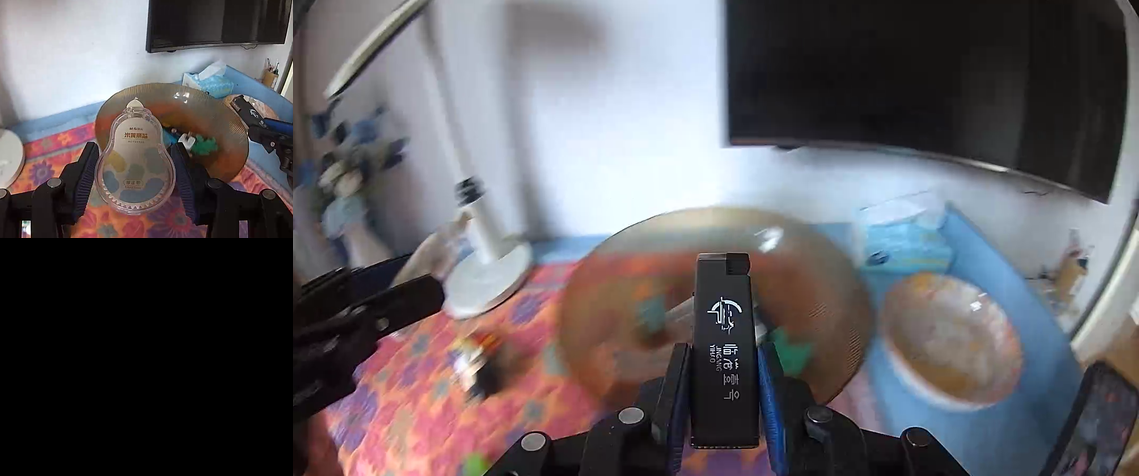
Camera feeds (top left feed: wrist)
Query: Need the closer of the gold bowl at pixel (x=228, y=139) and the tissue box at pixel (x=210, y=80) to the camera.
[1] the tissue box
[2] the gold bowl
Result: 2
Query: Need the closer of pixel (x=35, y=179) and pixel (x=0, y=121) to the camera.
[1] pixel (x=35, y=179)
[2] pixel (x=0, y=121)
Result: 1
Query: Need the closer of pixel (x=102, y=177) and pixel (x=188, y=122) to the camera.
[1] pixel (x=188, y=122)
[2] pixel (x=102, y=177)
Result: 2
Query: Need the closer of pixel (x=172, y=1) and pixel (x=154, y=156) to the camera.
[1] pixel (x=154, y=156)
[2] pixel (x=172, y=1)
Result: 1
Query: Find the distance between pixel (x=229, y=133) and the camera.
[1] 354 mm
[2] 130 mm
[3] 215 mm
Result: 1
